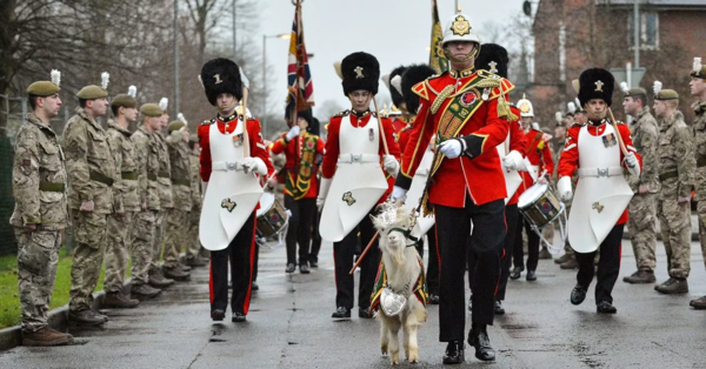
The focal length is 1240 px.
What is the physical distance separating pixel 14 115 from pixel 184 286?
6.37 metres

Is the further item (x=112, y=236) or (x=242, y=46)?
(x=242, y=46)

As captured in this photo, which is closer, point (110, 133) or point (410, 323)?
point (410, 323)

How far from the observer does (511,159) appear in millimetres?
9219

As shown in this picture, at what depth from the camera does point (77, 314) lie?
11664 mm

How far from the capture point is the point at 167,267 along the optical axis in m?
17.2

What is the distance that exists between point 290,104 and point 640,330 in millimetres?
5816

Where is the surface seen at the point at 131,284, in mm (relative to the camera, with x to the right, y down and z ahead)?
(-2634, 1195, 14758)

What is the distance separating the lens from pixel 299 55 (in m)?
14.8

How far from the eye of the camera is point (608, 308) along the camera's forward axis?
1178 centimetres

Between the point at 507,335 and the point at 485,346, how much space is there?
1551 mm

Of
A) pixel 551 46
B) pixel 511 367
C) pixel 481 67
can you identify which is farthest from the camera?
pixel 551 46

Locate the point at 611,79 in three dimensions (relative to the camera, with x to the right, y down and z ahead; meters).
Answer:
(2.56, -1.05, 12.34)

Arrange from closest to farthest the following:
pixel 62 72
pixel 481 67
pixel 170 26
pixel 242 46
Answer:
pixel 481 67, pixel 62 72, pixel 170 26, pixel 242 46

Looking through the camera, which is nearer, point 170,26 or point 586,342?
point 586,342

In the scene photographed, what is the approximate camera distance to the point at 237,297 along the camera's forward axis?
11.9 metres

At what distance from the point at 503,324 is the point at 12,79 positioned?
15.8 metres

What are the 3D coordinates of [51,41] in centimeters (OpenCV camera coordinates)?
(-581, -275, 2392)

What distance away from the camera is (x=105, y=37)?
27391 mm

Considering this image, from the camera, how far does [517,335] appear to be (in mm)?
10289

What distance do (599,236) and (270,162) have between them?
3.30 m

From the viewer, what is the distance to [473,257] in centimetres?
894

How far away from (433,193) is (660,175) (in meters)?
6.02
